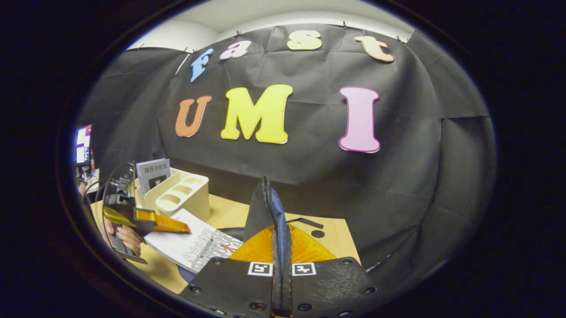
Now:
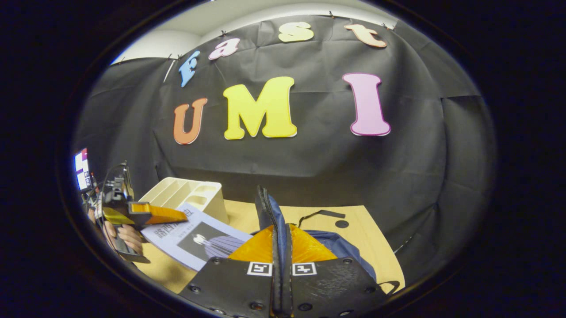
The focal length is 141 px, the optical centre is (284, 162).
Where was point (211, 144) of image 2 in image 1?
[208, 140]
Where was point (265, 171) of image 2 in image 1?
[252, 173]
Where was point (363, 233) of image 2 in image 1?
[337, 246]
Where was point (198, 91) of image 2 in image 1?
[205, 88]
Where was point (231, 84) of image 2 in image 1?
[235, 86]
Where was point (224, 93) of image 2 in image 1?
[227, 94]
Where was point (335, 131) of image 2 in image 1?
[324, 143]
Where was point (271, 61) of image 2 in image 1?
[275, 67]
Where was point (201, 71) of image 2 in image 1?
[211, 69]
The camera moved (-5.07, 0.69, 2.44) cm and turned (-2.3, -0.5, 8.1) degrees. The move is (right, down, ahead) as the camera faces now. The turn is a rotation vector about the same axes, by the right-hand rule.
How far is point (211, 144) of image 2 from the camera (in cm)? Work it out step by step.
Match in image 1: (208, 140)
Lens distortion: too large to triangulate
Depth: about 65.9 cm
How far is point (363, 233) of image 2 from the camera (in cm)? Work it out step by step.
Match in image 1: (337, 246)
Lens distortion: too large to triangulate
Depth: about 40.4 cm
